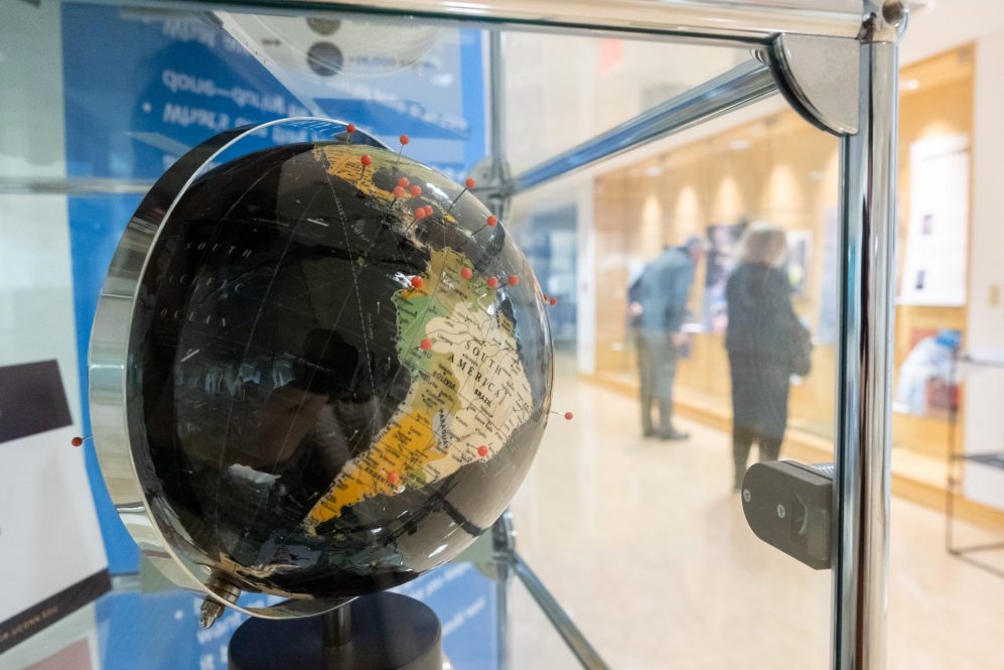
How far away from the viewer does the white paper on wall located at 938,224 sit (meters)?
~4.61 meters
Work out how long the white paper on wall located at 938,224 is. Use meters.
~0.85 meters
